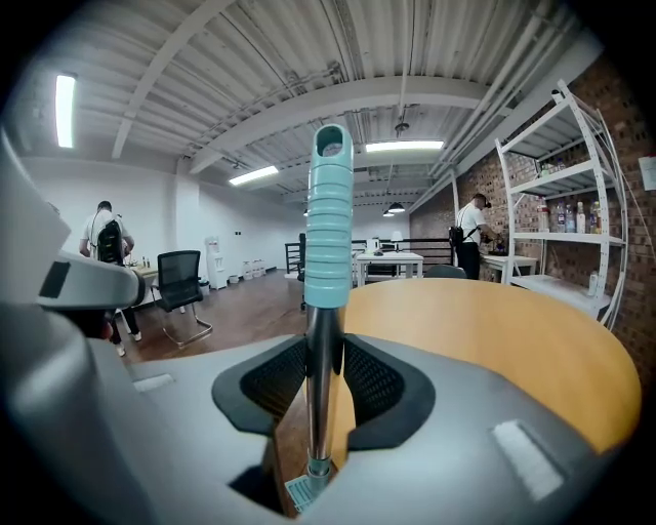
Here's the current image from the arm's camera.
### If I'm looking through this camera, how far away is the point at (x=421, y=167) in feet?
Roughly 10.7 ft from the viewpoint.

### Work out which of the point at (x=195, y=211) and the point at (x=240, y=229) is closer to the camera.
It's the point at (x=195, y=211).

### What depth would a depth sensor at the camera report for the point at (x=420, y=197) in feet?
Roughly 15.2 ft from the viewpoint.

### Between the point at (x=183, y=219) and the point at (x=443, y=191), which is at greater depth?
Farther: the point at (x=443, y=191)

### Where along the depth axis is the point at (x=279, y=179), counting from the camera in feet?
Roughly 12.4 ft from the viewpoint.

